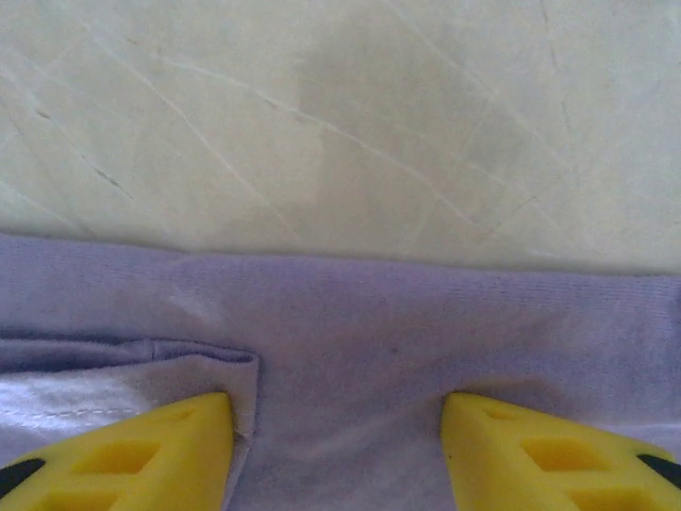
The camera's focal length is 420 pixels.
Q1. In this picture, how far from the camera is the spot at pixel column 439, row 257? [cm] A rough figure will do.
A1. roughly 8 cm

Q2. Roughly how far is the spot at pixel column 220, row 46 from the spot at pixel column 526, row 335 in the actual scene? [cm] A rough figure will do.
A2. roughly 8 cm

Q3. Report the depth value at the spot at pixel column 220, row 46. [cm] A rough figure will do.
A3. roughly 7 cm

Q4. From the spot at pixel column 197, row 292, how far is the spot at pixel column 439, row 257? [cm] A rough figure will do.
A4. roughly 5 cm

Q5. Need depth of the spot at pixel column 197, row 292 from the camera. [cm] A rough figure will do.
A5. roughly 8 cm

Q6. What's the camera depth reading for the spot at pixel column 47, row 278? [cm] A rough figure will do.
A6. roughly 9 cm

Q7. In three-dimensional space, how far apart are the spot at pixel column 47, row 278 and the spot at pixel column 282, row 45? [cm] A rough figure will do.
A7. roughly 7 cm

